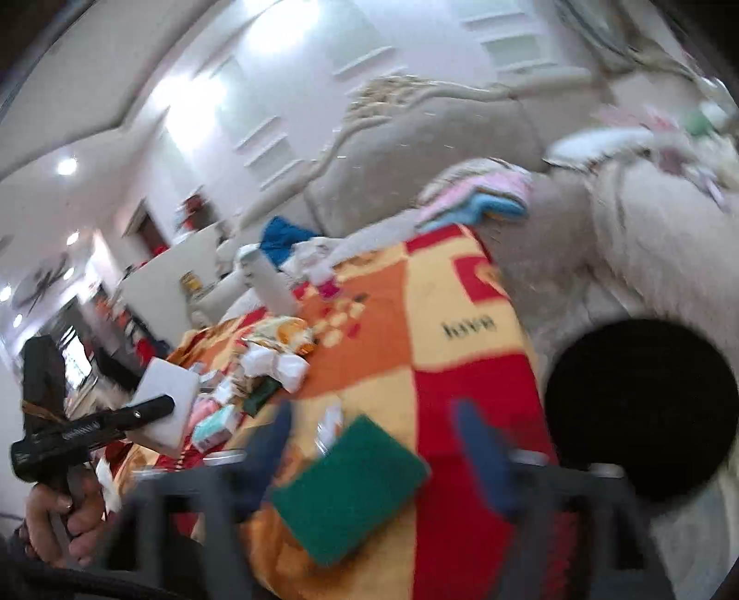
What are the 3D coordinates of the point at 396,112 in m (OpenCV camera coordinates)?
(0.156, -1.329, 1.382)

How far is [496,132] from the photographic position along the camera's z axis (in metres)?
1.203

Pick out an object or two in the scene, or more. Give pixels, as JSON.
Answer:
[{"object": "black round bin", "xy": [642, 406]}]

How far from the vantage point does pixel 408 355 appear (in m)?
0.296

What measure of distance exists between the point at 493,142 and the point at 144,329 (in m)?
2.416

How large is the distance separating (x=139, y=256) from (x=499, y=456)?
433.3 centimetres

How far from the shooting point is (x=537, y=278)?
39.97 inches

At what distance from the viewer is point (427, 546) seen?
5.18 inches

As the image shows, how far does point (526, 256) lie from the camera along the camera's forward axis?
0.977m

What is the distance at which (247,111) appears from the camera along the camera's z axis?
1.605 meters

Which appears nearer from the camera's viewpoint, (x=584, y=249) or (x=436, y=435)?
(x=436, y=435)

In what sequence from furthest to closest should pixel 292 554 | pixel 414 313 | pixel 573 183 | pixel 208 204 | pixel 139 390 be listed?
pixel 208 204, pixel 573 183, pixel 414 313, pixel 139 390, pixel 292 554

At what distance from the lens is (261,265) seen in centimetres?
55.0

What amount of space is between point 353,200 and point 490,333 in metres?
1.615

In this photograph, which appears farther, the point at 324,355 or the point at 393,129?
the point at 393,129

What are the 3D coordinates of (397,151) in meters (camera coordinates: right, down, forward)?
(0.148, -1.012, 1.401)

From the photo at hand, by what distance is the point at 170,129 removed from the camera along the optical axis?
67.57 inches

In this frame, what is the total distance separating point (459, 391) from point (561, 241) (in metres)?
1.032
